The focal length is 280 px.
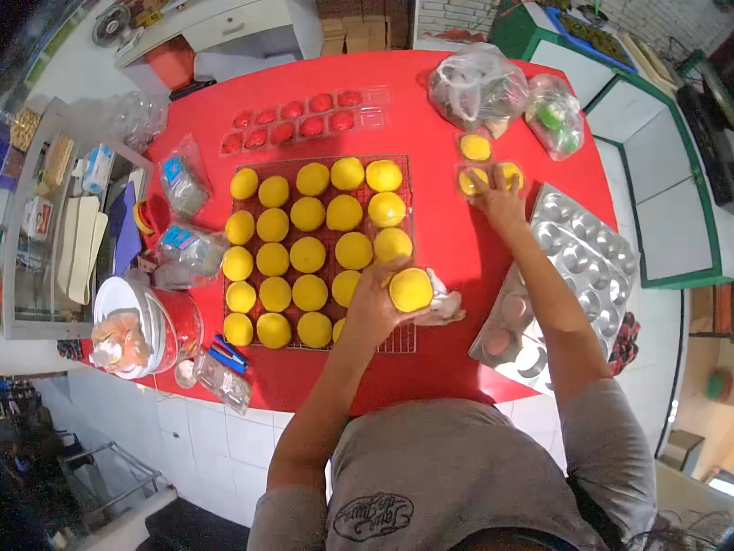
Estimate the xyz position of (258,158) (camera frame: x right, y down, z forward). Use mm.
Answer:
(-255, -267, 582)

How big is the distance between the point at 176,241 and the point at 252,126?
33.7cm

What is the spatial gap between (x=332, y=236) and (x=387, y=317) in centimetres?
22.5

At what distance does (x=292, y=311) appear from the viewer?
0.556 metres

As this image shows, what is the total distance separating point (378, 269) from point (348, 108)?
16.57 inches

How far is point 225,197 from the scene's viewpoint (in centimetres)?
57.2

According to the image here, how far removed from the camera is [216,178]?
588mm

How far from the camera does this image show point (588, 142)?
53.9 centimetres

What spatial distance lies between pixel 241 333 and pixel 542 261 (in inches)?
21.93

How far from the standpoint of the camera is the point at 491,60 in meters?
0.440

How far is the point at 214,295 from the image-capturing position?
0.544 m

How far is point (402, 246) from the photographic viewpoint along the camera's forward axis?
1.656ft

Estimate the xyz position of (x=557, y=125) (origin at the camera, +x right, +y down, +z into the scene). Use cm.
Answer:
(43.6, -35.0, 47.6)

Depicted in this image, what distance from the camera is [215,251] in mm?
524

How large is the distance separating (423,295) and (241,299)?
35.4 centimetres

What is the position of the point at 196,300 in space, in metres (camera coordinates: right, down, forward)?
(-0.379, 0.057, 0.543)

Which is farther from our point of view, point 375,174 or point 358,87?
point 358,87

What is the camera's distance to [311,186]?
0.535 meters

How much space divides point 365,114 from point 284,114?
202 mm

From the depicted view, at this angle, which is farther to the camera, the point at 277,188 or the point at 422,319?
the point at 277,188
